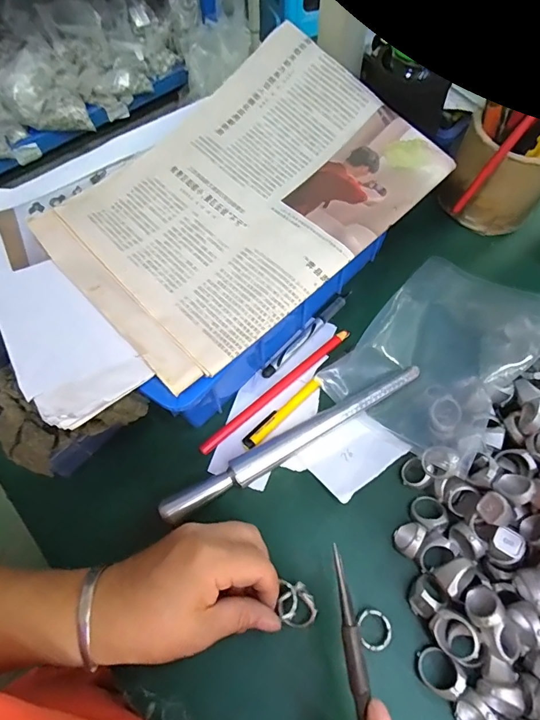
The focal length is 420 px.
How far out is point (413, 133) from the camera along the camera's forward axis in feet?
1.101

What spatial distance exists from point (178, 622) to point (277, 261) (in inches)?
9.34

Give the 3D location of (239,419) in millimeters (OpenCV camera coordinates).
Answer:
(-25, 50, 352)

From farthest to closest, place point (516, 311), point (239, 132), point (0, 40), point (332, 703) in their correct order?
point (0, 40)
point (516, 311)
point (239, 132)
point (332, 703)

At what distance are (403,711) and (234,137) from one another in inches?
17.17

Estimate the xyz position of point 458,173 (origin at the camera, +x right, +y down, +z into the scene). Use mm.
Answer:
(193, -190, 428)

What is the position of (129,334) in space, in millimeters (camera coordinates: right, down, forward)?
(-96, -17, 286)

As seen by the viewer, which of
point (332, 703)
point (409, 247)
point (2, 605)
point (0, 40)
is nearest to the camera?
point (2, 605)

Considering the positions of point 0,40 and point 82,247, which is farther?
point 0,40

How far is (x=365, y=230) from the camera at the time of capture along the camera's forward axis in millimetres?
313

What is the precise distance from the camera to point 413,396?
0.361 metres

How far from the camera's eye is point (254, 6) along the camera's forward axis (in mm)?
1440

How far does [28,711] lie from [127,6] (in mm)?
1825

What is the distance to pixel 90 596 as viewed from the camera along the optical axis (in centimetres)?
24.3

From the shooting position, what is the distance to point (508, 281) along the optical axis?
16.39 inches

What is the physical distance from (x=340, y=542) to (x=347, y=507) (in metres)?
0.025

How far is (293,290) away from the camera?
294 millimetres

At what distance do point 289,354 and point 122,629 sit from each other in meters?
0.237

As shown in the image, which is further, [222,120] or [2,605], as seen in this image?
[222,120]

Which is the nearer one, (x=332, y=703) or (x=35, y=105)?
(x=332, y=703)

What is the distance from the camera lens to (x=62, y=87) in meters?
1.422

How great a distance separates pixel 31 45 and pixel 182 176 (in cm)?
147.8

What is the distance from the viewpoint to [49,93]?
4.599 ft
